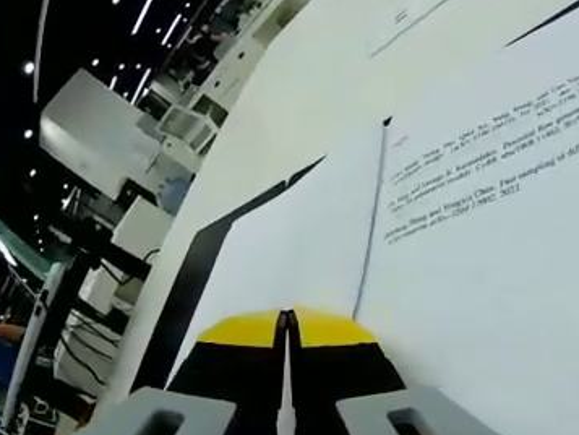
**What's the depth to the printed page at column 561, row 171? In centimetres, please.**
8.6 centimetres

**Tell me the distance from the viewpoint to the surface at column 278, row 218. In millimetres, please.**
264 millimetres

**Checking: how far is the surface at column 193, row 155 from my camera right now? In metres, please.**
3.301 metres

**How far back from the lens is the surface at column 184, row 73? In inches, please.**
183.7 inches

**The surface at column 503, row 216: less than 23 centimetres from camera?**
Yes

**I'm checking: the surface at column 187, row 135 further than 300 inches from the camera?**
No

